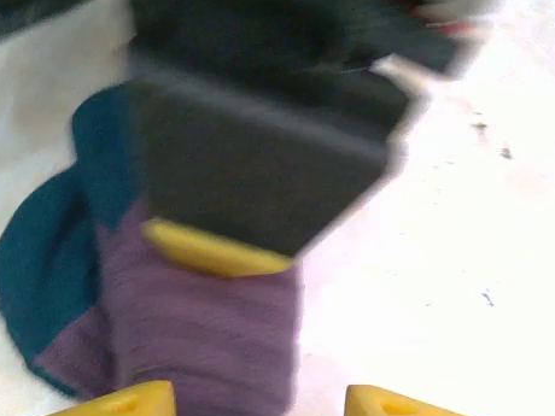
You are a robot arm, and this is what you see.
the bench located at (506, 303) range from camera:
7.5 inches
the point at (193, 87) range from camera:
3.5 inches
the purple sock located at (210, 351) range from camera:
4.9 inches
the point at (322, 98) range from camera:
3.9 inches
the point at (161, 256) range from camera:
5.0 inches
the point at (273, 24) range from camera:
3.6 inches
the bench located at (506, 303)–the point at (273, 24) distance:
6.1 inches
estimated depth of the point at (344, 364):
6.6 inches
